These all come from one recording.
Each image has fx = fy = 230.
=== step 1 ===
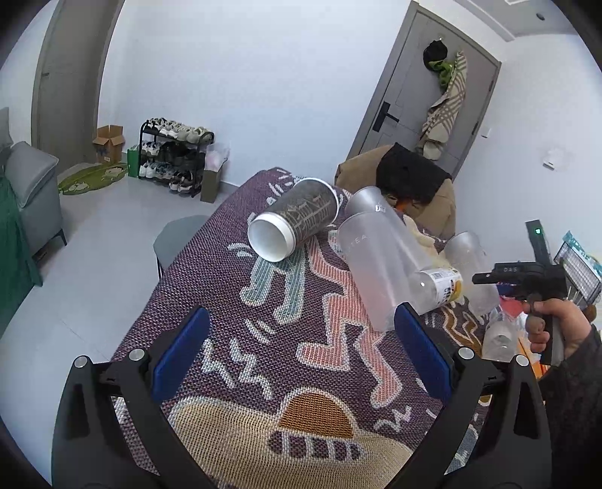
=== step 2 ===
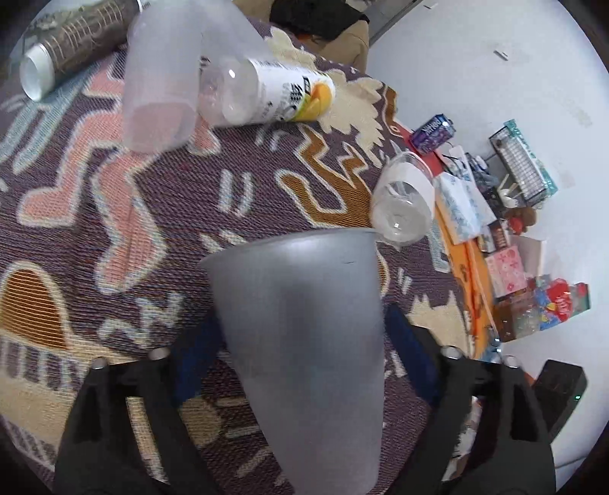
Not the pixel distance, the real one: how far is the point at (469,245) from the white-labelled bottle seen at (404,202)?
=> roughly 40.4 centimeters
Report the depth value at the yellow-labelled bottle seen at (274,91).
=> roughly 15.7 centimeters
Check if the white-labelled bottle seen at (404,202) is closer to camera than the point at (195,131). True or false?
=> false
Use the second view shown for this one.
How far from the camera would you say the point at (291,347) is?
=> roughly 8.3 centimeters
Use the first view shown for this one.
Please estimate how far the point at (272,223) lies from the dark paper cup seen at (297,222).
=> roughly 3.3 centimeters
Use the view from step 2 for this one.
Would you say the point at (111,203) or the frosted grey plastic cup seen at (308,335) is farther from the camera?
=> the point at (111,203)
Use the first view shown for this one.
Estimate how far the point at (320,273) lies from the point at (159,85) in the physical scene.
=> roughly 210.6 centimeters
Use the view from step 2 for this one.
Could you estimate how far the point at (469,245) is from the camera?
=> roughly 46.2 centimeters
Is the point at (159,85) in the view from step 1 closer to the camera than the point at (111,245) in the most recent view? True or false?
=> false
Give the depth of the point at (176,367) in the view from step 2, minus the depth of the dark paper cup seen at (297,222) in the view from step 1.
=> -21.9 centimeters
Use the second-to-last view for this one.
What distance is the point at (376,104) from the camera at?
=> roughly 137.3 centimeters
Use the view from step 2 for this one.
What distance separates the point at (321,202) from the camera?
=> roughly 20.9 centimeters
